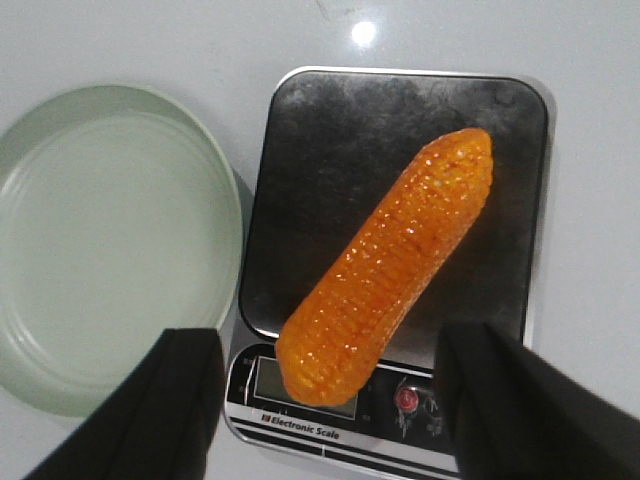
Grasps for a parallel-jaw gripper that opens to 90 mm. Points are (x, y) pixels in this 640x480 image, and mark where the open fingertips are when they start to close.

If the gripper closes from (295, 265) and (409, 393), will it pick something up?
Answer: Yes

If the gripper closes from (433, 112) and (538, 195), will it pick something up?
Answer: No

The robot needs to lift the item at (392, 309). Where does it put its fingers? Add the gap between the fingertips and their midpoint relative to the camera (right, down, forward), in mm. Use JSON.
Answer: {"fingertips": [[342, 226], [445, 306]], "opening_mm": 59, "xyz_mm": [34, 17, 225]}

